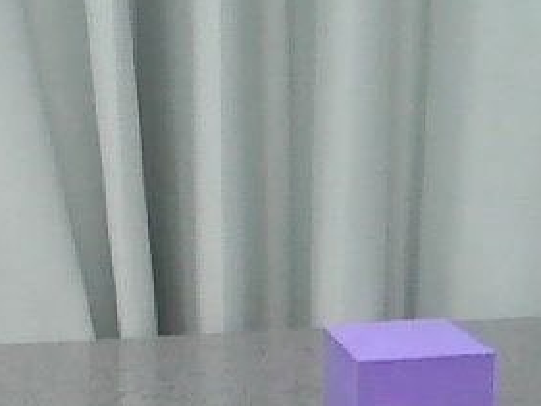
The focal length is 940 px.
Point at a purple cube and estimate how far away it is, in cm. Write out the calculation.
Pixel: (409, 383)
Edge pixels: (324, 404), (493, 404)
Size in the image = 493 - 324 = 169 px
Real size ≈ 7.8 cm
Distance = focal length * real size / size in the image = 940 * 7.8 / 169 = 43.4 cm
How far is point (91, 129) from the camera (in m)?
0.648
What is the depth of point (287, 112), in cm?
66.7
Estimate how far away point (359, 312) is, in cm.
68.3
